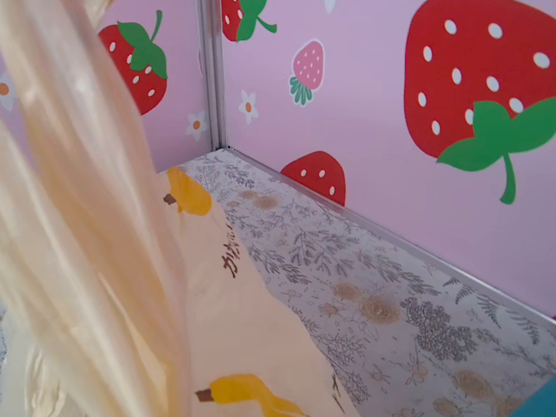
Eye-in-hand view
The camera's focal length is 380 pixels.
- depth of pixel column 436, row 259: 56 cm
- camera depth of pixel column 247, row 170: 75 cm
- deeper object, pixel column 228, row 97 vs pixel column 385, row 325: Pixel column 228, row 97
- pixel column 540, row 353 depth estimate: 44 cm
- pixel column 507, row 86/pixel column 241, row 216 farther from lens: Pixel column 241, row 216
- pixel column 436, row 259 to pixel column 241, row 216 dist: 28 cm
